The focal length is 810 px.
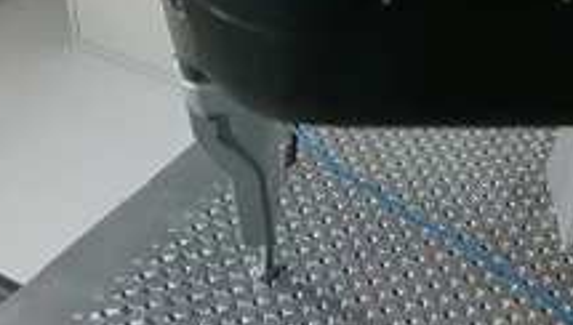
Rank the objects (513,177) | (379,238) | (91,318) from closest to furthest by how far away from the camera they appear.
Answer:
(91,318)
(379,238)
(513,177)

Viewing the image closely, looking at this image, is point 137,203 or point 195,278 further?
point 137,203

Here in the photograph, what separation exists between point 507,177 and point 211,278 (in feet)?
0.896

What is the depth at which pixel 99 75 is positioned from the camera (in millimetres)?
2015

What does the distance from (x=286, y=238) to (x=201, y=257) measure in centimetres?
6.5

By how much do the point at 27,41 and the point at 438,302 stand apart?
1.776 meters

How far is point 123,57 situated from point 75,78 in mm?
125

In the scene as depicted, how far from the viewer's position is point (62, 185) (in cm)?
170.7

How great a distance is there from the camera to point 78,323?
0.542 meters

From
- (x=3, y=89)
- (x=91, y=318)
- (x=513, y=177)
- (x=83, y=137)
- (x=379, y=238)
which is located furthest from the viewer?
(x=3, y=89)

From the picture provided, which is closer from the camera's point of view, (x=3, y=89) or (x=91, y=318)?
(x=91, y=318)

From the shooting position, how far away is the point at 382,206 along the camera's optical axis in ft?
2.121

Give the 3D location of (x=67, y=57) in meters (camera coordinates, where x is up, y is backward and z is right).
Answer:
(0.260, -2.073, -0.537)

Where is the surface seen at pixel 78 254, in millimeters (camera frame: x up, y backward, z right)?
(-66, -592, -147)

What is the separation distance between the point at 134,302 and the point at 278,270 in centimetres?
10.2

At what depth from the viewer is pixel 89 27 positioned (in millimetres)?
2039

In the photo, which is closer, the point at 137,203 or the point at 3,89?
the point at 137,203

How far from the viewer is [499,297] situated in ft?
1.884

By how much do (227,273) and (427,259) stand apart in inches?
5.87

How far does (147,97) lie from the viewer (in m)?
1.952

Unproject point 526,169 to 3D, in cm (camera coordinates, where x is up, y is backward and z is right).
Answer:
(-0.6, -69.2, 20.9)

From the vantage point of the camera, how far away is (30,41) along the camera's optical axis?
83.67 inches

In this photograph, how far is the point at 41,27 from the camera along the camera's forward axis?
85.55 inches
